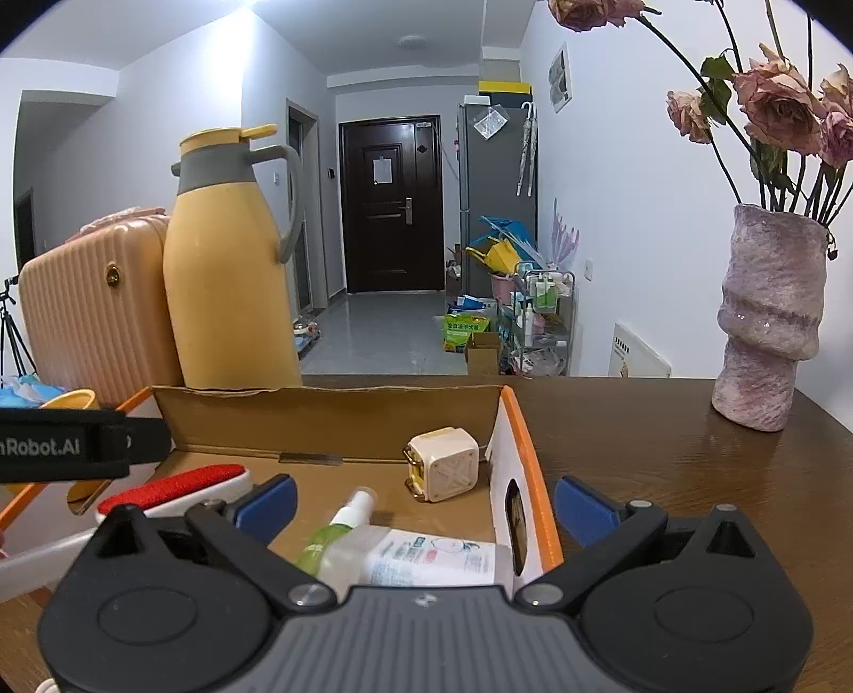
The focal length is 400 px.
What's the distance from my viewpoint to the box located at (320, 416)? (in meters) It's about 0.311m away.
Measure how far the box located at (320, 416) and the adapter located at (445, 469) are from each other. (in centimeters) They're about 11.2cm apart.
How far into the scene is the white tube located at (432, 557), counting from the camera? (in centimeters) 16.2cm, roughly.
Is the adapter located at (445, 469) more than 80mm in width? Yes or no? no
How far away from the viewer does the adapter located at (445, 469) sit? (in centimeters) It's about 26.7cm away.
